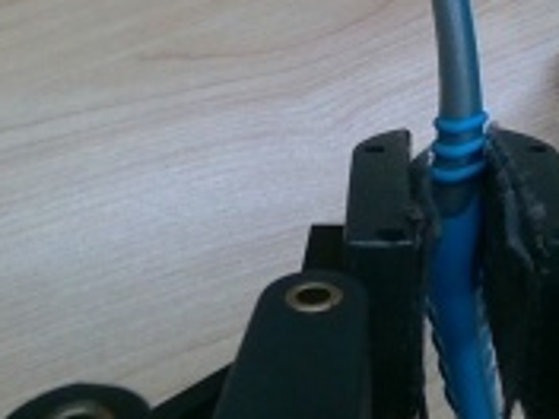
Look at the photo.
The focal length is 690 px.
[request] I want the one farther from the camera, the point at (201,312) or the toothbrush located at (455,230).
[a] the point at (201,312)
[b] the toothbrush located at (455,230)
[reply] a
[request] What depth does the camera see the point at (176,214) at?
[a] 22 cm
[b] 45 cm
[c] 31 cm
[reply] a
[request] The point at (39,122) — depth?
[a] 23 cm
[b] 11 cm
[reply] a
